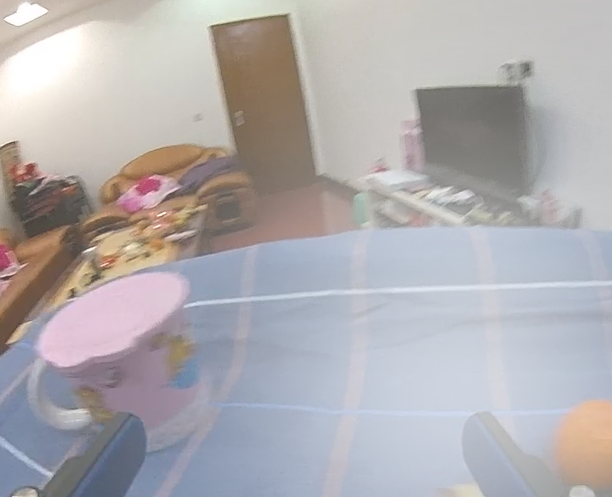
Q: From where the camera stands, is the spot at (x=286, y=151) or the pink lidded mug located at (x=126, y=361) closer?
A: pink lidded mug located at (x=126, y=361)
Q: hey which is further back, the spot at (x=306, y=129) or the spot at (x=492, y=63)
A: spot at (x=306, y=129)
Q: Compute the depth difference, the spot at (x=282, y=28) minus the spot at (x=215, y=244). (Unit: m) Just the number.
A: 0.82
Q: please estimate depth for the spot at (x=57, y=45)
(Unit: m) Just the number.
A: 3.15
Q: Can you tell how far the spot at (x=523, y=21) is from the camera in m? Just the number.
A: 1.20
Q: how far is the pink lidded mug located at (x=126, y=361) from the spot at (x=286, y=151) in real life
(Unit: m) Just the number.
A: 4.29
